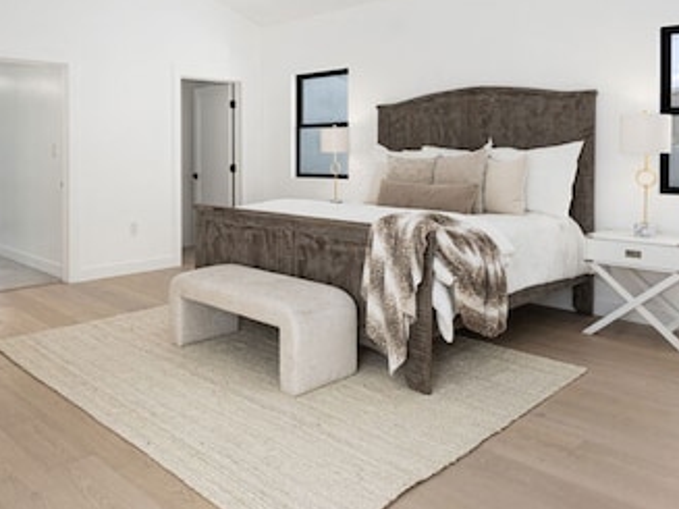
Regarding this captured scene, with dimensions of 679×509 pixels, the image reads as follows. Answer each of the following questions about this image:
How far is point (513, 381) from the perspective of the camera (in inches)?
131

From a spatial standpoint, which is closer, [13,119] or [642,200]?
[642,200]

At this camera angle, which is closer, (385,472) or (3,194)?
(385,472)

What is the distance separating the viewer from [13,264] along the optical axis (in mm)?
6329

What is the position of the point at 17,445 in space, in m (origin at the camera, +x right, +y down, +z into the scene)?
(-1.26, 0.74, 2.56)

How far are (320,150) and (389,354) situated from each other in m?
3.11

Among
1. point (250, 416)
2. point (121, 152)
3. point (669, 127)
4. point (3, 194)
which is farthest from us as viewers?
point (3, 194)

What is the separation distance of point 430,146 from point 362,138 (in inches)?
34.3

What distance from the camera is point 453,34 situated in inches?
200

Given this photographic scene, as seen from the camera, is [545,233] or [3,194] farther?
[3,194]

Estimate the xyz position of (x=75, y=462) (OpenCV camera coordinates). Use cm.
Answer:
(-98, 76, 244)

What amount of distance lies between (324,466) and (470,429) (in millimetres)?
679

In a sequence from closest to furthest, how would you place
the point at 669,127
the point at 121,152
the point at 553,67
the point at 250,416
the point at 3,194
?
the point at 250,416 → the point at 669,127 → the point at 553,67 → the point at 121,152 → the point at 3,194

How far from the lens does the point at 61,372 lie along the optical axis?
10.9 feet

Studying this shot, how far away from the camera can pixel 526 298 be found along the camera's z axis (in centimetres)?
380

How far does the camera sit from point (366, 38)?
18.7 feet

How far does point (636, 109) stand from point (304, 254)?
2.42 m

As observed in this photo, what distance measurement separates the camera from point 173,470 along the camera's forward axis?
7.83 feet

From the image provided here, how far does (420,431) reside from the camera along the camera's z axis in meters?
2.74

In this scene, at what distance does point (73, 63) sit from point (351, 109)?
248 cm

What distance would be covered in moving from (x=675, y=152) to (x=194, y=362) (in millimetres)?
3247

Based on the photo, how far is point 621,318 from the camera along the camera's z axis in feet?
14.7

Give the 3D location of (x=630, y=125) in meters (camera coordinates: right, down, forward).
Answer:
(1.73, -0.78, 3.85)
